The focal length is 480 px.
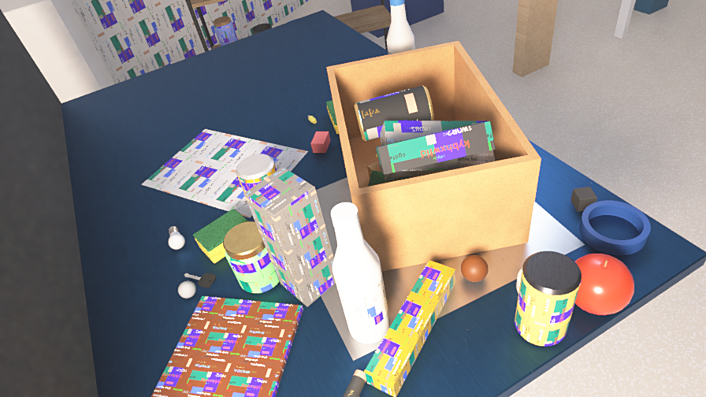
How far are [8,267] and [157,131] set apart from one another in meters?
0.633

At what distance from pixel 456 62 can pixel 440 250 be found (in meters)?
0.391

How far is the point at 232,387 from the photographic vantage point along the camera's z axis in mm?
639

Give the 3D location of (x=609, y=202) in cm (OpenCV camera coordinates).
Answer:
(40.8, 0.7, 75.9)

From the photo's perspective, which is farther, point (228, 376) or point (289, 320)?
point (289, 320)

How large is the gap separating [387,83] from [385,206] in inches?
14.74

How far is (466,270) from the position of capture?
696 millimetres

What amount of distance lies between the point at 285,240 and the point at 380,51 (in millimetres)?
837

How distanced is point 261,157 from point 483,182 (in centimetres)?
37.8

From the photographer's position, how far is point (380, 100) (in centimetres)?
77.6

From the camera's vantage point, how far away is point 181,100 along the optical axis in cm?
127.1

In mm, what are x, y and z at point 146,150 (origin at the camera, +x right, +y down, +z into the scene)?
(-482, -111, 1115)

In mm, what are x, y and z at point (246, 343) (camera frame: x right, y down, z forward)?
(-154, 208, 686)

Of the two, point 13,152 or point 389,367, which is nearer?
point 389,367

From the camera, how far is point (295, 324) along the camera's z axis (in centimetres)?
69.7

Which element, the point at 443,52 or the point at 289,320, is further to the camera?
the point at 443,52

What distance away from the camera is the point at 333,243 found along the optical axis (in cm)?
81.4

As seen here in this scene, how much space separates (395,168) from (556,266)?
24.1 cm

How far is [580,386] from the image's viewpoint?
145.5 cm

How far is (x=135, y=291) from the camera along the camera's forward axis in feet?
2.628

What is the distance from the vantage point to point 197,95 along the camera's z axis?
1278 millimetres

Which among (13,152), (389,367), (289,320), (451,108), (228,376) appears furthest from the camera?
(451,108)

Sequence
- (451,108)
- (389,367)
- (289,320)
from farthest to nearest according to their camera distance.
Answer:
1. (451,108)
2. (289,320)
3. (389,367)
